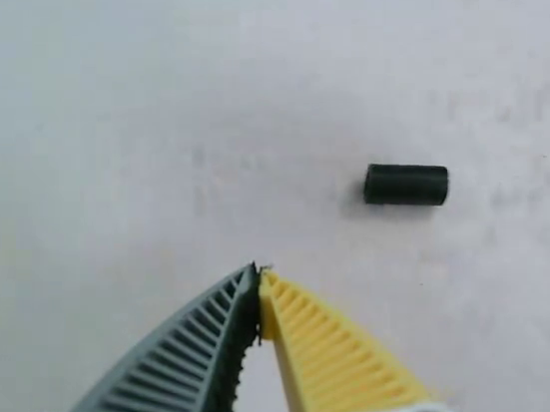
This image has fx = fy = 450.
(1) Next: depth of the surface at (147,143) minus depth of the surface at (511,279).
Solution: Approx. 50mm
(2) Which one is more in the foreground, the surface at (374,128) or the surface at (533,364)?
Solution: The surface at (533,364)
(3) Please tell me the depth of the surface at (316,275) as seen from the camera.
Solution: Approx. 218mm
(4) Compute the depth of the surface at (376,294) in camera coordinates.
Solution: Approx. 212mm
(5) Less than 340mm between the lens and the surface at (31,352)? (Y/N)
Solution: Y
